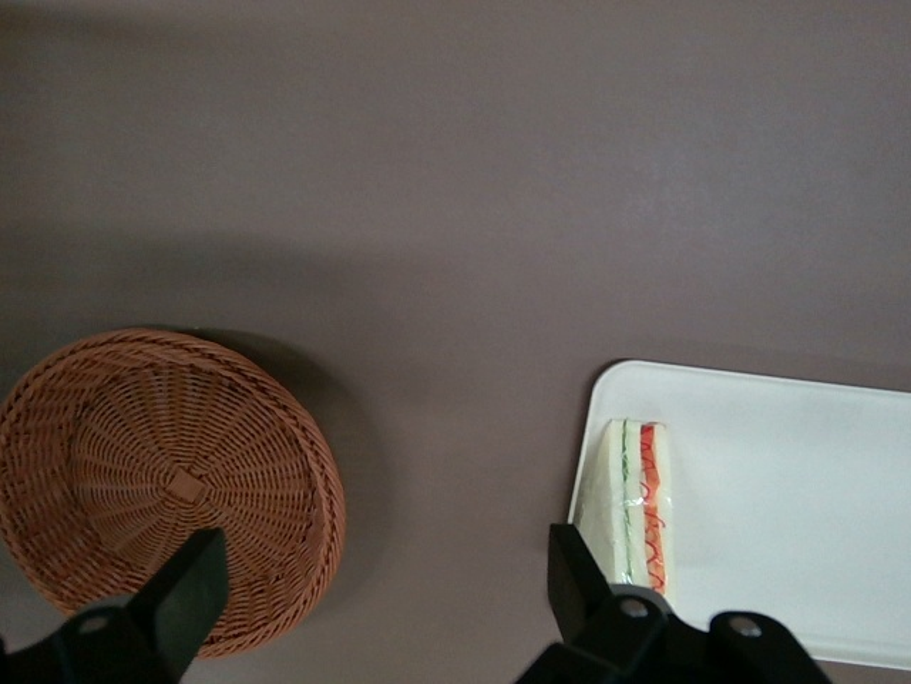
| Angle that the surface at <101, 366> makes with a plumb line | 28° |
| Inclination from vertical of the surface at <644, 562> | 50° |
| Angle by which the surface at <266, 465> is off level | 6° |
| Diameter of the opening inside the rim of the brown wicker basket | 10.3 inches |
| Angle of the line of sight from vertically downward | 13° |
